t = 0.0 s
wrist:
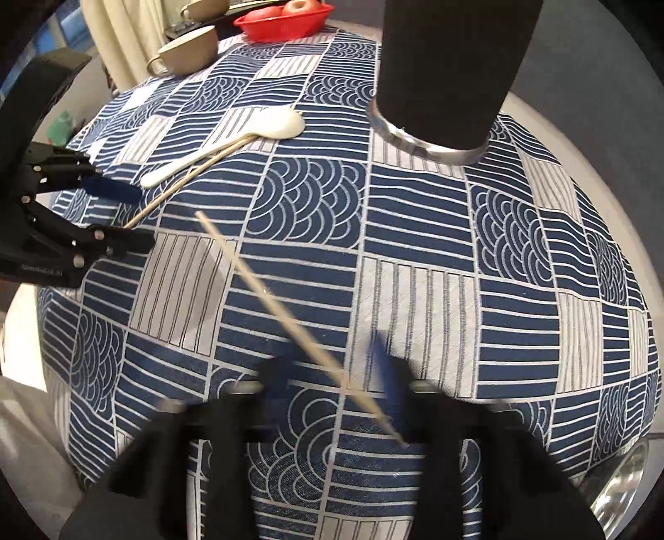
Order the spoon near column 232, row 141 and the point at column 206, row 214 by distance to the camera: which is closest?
the point at column 206, row 214
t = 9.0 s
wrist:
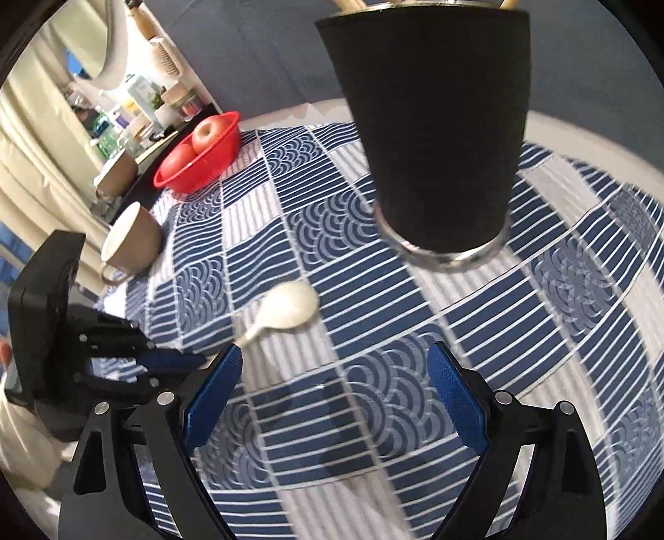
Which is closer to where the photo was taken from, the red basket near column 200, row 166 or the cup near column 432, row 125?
the cup
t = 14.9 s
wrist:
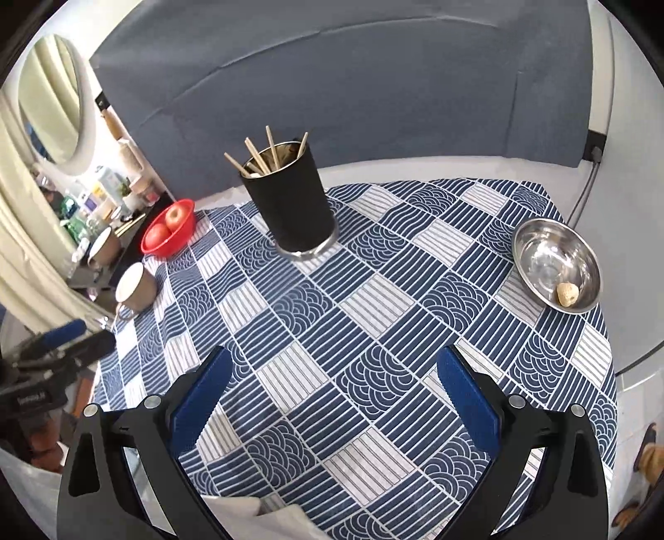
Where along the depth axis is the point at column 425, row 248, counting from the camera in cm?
about 35.7cm
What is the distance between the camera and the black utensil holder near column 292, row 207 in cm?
about 33.7cm
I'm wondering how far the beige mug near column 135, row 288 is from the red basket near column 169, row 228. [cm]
about 18.9cm
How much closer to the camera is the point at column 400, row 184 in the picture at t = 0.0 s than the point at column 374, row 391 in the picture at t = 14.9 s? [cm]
10.2cm
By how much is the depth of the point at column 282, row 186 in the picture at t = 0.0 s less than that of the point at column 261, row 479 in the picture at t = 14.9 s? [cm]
5.9cm
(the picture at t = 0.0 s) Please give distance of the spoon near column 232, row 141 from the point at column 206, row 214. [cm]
about 7.6cm
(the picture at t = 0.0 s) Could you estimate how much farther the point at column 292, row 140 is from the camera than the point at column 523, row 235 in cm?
about 3.3cm
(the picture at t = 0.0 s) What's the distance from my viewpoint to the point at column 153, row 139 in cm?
about 20.0cm
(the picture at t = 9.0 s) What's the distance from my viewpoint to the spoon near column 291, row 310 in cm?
about 18.7cm
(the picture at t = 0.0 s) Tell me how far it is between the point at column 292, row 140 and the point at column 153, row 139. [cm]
about 17.1cm
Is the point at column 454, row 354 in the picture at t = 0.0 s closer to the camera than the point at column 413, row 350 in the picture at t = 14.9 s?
yes
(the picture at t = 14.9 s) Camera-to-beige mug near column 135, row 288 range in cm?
about 39.7cm
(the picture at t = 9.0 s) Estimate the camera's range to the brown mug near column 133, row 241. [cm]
about 25.5cm
